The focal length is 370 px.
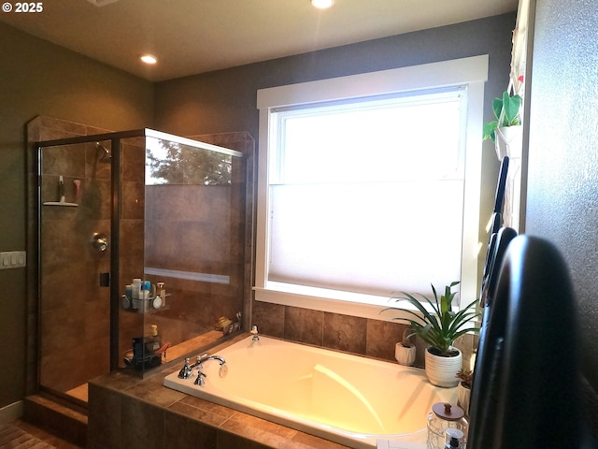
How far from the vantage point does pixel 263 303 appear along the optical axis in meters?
2.88

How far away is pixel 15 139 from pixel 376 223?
99.3 inches

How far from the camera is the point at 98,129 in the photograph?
296cm

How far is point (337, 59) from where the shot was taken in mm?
2584

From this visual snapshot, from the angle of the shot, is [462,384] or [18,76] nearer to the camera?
[462,384]

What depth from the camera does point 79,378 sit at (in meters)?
2.83

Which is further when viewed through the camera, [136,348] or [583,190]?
[136,348]

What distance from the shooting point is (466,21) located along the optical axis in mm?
2215

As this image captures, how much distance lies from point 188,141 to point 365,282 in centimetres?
158

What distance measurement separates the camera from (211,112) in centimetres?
308

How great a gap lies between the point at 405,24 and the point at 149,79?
225 cm

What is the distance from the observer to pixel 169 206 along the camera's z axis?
2.58 meters

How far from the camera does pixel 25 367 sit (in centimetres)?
259

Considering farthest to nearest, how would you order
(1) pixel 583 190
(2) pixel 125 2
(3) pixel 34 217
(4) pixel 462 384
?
(3) pixel 34 217
(2) pixel 125 2
(4) pixel 462 384
(1) pixel 583 190

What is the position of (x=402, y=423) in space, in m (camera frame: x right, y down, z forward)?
(0.58, 1.12, 2.06)

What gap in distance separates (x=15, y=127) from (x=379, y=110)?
97.6 inches

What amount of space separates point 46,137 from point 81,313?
1353mm

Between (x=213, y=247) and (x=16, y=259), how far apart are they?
1.32 meters

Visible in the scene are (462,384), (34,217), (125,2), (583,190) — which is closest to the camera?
(583,190)

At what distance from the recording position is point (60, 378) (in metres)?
2.72

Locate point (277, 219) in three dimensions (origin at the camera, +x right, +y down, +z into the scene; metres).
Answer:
(-0.16, -0.04, 2.83)

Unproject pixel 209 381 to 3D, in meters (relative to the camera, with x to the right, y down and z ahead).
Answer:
(-0.54, 0.95, 2.22)

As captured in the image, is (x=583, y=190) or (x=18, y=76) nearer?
(x=583, y=190)
